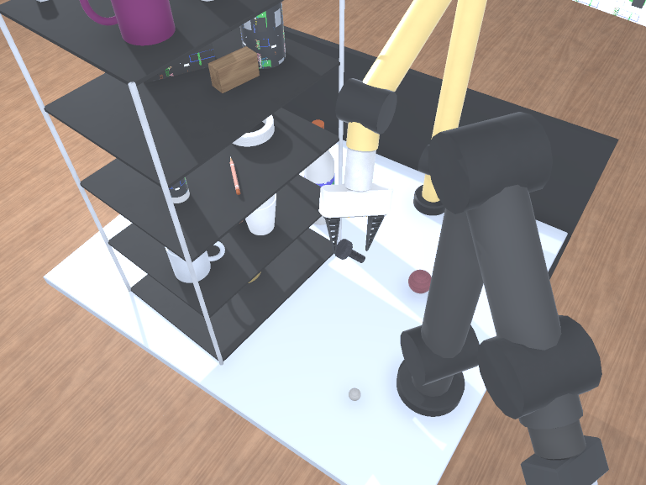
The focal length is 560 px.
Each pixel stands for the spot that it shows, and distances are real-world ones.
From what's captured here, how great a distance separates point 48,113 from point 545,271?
0.824m

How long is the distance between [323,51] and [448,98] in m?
0.433

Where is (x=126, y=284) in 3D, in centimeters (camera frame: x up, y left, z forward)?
(-10.0, 46.7, 132.9)

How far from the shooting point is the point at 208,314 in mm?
1089

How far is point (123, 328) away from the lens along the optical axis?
128.4 centimetres

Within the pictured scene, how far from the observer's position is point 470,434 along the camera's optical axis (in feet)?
6.128

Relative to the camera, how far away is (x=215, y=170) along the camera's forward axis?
1100 millimetres

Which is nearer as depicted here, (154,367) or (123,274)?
(123,274)

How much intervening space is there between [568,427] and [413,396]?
17.51 inches

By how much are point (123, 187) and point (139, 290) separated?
356 millimetres

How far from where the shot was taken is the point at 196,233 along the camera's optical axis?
0.993 metres

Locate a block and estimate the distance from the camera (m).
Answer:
(233, 69), 0.951 m

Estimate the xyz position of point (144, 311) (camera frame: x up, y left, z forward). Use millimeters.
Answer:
(-162, 419, 1314)

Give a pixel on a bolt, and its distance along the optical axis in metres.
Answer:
(347, 251), 1.048 metres

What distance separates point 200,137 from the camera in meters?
0.891

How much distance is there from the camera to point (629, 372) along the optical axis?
6.577 feet

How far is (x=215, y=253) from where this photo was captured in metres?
1.189

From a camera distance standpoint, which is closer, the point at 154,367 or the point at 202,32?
the point at 202,32

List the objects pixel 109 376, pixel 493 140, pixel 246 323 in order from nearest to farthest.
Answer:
1. pixel 493 140
2. pixel 246 323
3. pixel 109 376

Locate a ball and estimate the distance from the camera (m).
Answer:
[419,281], 1.294 m
